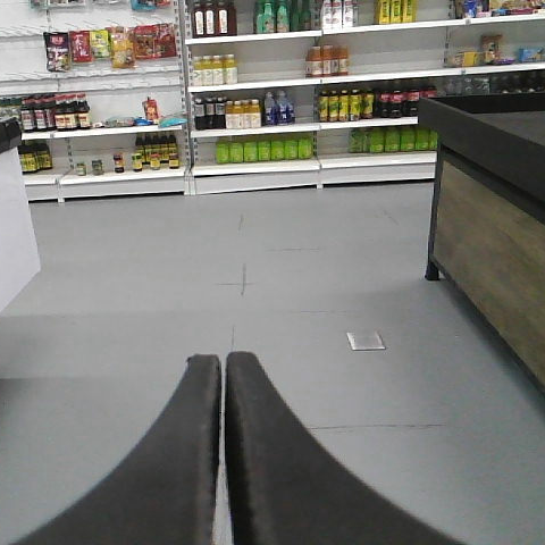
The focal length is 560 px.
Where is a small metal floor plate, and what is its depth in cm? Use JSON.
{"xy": [366, 342], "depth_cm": 197.0}
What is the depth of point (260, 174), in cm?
389.8
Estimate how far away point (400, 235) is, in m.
2.939
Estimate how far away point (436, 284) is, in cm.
236.3
